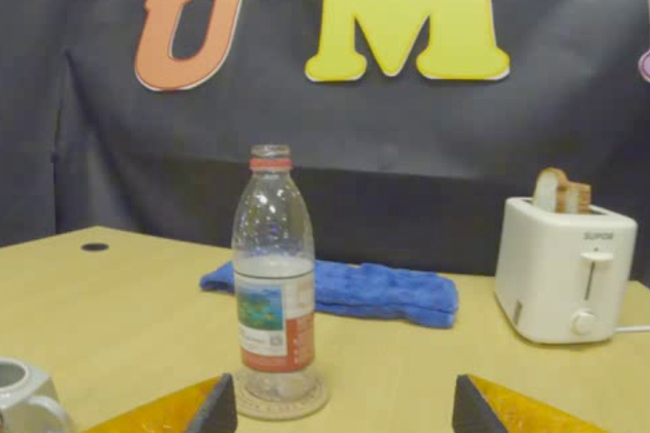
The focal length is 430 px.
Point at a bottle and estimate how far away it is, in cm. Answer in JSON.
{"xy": [270, 229], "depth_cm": 31.7}
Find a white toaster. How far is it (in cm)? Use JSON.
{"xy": [562, 273], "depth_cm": 42.4}
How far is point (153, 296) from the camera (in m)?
0.557
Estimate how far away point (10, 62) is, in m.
0.927
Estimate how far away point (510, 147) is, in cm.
65.0
